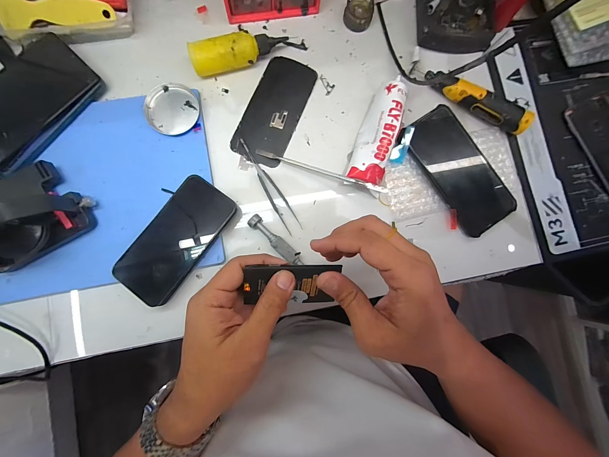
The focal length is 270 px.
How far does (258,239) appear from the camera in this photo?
12.92 inches

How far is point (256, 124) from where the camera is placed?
34.2cm

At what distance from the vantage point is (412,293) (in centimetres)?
18.9

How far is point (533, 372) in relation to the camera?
421mm

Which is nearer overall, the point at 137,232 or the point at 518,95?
the point at 137,232

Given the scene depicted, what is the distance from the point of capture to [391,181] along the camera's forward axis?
0.339 meters

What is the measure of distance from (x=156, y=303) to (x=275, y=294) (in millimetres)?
156

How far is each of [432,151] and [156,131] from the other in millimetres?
346

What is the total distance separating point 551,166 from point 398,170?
0.699ft

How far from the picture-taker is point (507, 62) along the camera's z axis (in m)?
0.368

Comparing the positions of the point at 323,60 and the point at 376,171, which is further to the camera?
the point at 323,60

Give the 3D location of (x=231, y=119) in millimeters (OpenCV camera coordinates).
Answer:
(-95, -140, 341)

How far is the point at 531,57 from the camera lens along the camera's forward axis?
37.4 cm

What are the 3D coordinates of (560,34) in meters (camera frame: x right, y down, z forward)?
(0.333, -0.252, 0.346)

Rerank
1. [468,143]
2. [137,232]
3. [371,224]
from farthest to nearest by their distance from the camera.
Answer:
[468,143], [137,232], [371,224]

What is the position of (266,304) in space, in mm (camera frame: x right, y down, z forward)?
(-31, 61, 215)

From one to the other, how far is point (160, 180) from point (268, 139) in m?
0.141

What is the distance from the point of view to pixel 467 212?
13.22 inches

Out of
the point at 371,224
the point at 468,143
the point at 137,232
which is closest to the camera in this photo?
the point at 371,224

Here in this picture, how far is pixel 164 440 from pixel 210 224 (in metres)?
0.197

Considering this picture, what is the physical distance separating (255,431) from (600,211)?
509 millimetres

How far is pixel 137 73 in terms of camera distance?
340 millimetres

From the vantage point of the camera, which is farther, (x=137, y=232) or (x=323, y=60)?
(x=323, y=60)
